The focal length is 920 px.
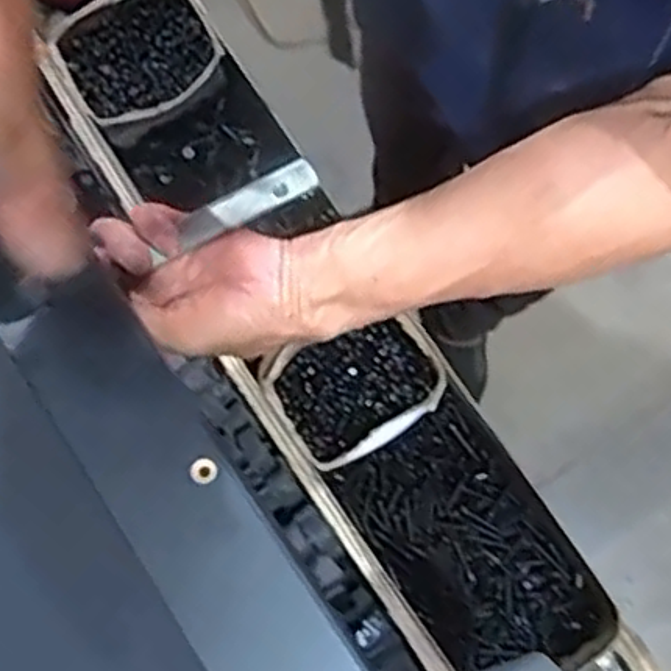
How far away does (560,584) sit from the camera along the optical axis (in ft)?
2.235

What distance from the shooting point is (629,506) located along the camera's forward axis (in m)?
1.289

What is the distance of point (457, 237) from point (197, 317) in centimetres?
14.9

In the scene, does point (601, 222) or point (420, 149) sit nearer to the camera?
point (601, 222)

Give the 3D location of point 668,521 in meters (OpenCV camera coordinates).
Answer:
(0.477, 0.267, 1.291)

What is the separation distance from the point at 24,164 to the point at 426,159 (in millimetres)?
1059

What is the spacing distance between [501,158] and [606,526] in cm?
93.1

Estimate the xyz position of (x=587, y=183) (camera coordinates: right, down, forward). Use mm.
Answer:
(119, -71, 436)

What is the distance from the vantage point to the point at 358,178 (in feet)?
4.333

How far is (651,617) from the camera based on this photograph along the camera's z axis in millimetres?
1231

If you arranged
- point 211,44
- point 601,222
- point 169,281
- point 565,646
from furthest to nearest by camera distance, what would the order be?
point 211,44 → point 565,646 → point 169,281 → point 601,222

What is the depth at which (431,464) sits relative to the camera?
70.4cm

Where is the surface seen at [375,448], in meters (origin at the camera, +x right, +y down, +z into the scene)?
(0.030, 0.085, 0.679)

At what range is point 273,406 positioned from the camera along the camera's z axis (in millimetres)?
685

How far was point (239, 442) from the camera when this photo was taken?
0.654 meters

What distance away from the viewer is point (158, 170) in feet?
2.460

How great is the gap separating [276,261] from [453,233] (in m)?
0.106

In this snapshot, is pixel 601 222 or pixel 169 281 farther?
pixel 169 281

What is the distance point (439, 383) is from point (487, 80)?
8.51 inches

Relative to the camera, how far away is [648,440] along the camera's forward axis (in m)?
1.320

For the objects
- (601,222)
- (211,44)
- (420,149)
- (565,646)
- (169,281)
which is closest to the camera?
(601,222)

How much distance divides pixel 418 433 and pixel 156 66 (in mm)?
367

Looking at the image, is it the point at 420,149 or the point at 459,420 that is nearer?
the point at 459,420
